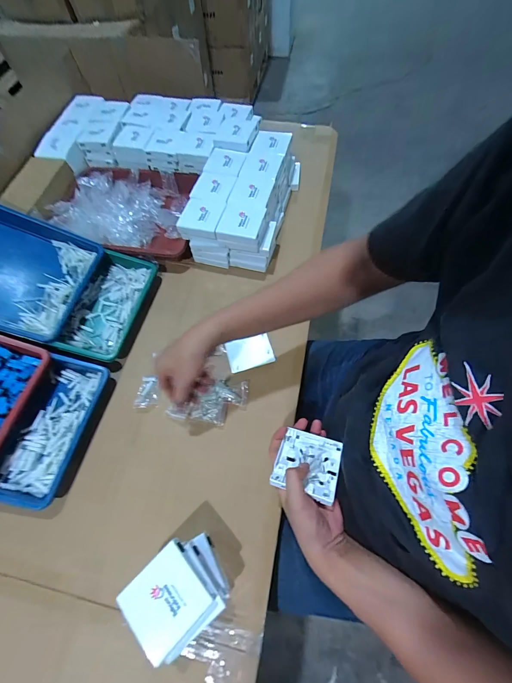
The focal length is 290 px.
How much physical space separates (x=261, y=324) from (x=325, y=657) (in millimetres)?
1122

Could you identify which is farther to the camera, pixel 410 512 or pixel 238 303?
pixel 238 303

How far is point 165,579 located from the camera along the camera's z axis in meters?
0.357

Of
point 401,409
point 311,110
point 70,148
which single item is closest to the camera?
point 401,409

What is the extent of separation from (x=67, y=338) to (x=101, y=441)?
208 mm

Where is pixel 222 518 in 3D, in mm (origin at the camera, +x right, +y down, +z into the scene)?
(-52, 274, 452)

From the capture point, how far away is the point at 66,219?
25.55 inches

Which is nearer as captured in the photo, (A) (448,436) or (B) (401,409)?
(A) (448,436)

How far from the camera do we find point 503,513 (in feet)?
0.707

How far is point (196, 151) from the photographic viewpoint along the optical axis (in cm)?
66.6

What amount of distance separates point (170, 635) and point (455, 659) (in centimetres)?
29.4

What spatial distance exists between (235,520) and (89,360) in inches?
14.84

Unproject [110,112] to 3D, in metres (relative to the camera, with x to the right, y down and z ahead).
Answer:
(-0.364, -0.575, 0.733)

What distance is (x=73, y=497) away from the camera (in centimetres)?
49.1

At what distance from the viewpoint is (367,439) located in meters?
0.354

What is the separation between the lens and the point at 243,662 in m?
0.385

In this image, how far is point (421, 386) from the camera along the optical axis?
31.9 centimetres

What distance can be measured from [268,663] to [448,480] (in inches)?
42.38

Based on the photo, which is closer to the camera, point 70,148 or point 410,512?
point 410,512

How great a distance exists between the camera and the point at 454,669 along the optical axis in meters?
0.275

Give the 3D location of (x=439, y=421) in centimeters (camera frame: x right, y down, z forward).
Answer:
(18.2, 7.9, 29.0)

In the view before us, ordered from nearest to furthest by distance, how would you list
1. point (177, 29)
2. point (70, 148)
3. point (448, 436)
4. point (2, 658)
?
point (448, 436) → point (2, 658) → point (70, 148) → point (177, 29)

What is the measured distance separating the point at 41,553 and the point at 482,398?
61.8 centimetres
